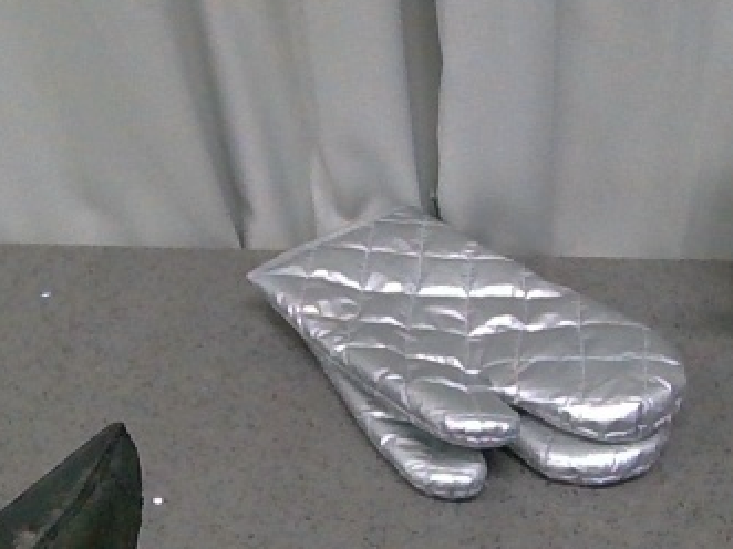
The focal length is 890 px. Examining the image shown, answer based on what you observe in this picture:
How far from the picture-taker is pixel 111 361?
576 mm

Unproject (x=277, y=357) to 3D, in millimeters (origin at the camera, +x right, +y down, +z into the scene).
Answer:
(-57, 54, 582)

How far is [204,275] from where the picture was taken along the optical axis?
0.666m

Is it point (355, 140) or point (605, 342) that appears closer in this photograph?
point (605, 342)

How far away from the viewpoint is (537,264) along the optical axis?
2.231 feet

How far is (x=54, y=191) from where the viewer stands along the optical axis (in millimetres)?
683

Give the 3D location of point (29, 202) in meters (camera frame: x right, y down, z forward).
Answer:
(-0.258, -0.055, 0.690)

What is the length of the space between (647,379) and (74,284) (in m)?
0.409

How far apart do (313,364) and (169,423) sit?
0.100 metres

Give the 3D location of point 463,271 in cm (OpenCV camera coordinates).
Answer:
(6.6, -0.2, 59.7)

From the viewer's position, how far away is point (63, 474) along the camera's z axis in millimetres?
87

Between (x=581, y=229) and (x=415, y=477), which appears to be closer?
(x=415, y=477)

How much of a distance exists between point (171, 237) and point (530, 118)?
290 millimetres

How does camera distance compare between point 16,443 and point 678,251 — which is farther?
point 678,251

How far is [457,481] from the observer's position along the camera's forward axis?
1.522 ft

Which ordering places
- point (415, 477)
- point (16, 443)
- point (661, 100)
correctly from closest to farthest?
point (415, 477), point (16, 443), point (661, 100)

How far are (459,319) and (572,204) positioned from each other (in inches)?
6.55

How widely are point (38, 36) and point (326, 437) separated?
0.343m

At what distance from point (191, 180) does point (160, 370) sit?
0.165 meters

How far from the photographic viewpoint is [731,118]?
611mm

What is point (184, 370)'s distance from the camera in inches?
22.35

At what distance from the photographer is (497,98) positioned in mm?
598

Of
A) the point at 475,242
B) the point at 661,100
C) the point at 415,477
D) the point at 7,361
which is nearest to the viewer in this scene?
the point at 415,477
